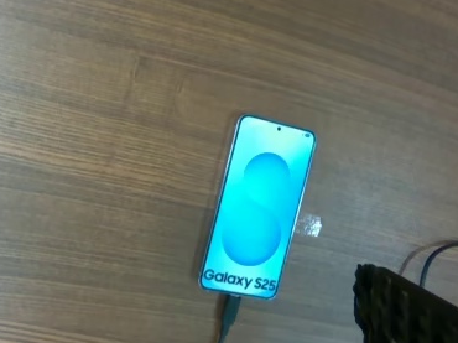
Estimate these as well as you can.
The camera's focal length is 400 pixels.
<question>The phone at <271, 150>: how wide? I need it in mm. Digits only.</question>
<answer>69</answer>
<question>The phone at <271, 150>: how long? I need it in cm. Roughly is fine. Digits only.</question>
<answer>14</answer>
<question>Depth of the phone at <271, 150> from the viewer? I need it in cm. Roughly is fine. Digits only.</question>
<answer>33</answer>
